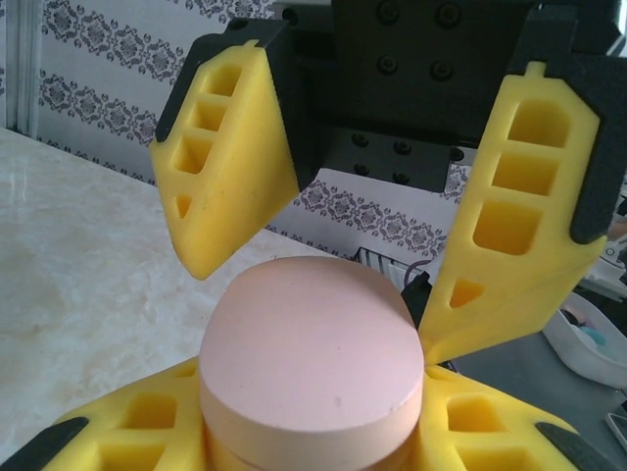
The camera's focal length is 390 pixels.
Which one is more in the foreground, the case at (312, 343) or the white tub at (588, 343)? The case
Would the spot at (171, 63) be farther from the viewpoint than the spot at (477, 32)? Yes
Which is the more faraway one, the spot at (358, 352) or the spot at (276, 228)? The spot at (276, 228)
